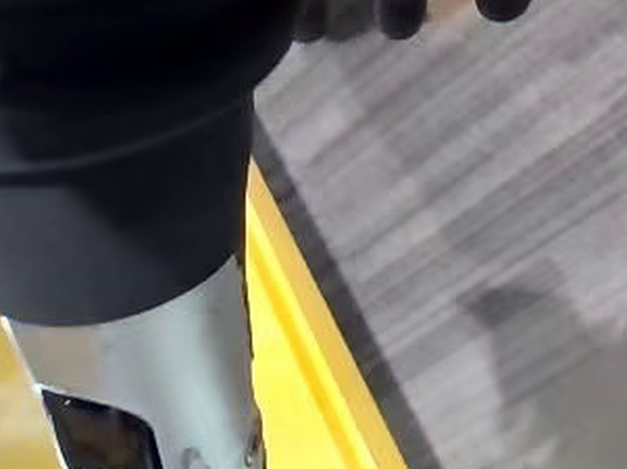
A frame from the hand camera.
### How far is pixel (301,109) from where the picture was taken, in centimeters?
75.7 cm

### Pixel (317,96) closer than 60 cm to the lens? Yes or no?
no

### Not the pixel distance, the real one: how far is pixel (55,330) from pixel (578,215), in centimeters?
60.0 cm

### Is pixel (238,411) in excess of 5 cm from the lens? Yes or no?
yes

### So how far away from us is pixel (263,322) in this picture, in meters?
0.509 m

